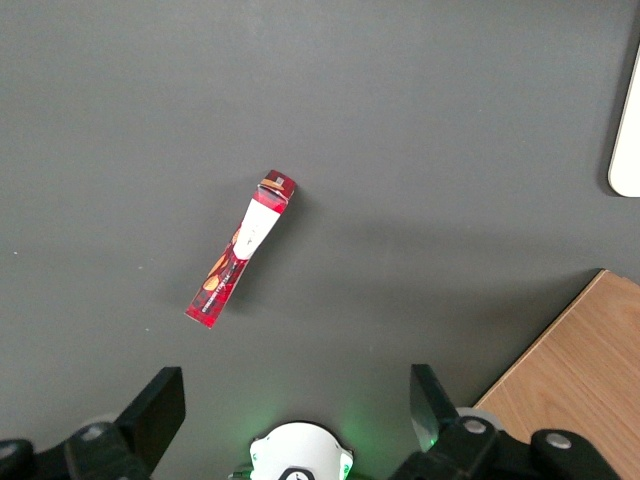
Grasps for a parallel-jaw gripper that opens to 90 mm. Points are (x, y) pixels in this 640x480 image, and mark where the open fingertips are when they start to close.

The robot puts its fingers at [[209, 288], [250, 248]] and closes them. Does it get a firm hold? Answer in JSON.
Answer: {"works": false, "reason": "too_narrow"}

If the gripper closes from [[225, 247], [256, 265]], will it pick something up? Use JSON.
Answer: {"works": true}

